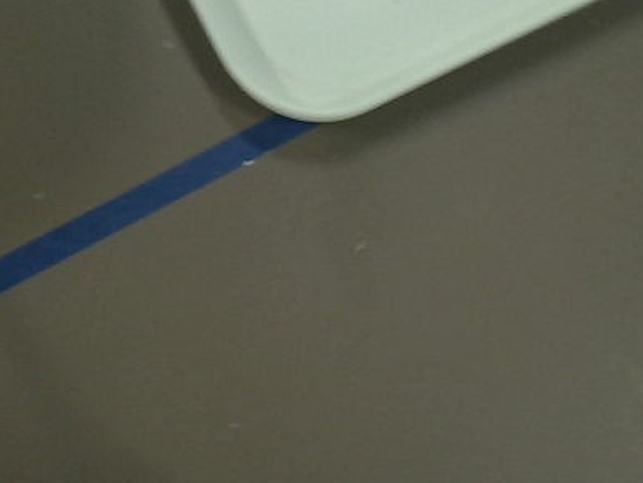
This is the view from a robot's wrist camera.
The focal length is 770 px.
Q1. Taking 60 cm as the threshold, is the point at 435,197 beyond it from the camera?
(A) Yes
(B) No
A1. B

